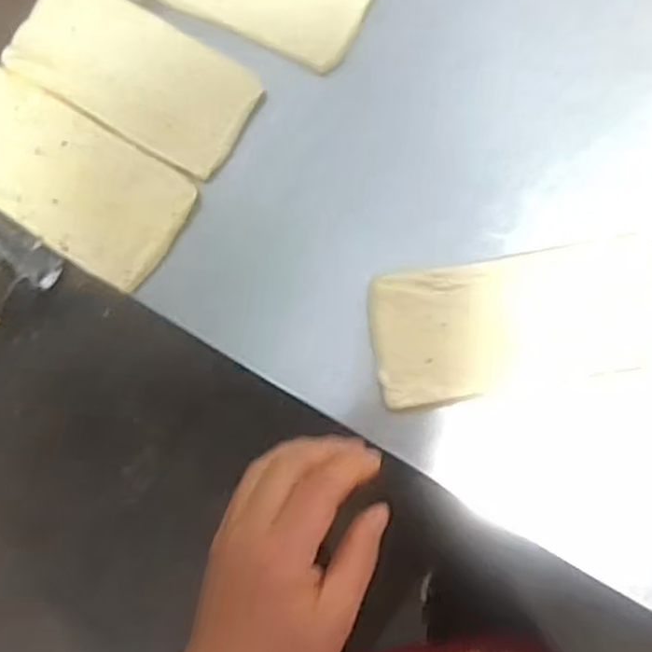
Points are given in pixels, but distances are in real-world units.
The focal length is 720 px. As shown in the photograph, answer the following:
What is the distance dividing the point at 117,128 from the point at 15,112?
0.236 feet

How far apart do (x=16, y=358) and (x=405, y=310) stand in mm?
1056

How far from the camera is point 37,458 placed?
4.506ft

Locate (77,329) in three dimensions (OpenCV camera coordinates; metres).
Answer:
(-0.436, -0.005, 1.352)

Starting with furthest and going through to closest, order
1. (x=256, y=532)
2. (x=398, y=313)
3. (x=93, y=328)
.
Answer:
(x=93, y=328), (x=398, y=313), (x=256, y=532)

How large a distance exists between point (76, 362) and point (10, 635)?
452 millimetres

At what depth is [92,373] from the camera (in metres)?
1.36

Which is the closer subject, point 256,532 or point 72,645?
point 256,532

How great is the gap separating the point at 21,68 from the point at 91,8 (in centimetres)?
6.6

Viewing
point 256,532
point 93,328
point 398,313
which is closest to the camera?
point 256,532

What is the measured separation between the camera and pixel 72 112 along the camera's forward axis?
20.50 inches

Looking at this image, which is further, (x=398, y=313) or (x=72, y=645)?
(x=72, y=645)

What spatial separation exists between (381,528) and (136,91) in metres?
0.34

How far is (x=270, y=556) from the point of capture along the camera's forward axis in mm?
377

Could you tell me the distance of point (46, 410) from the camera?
136.9cm

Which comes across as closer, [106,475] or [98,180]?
[98,180]

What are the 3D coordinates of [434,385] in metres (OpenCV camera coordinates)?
(0.073, 0.037, 0.487)

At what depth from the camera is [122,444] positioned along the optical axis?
1372mm

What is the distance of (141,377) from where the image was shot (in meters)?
1.36

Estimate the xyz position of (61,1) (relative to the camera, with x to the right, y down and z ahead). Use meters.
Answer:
(-0.196, -0.241, 0.520)

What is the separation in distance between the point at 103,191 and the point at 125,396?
35.22 inches

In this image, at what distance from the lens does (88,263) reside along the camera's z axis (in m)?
0.52

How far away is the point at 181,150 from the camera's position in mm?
509
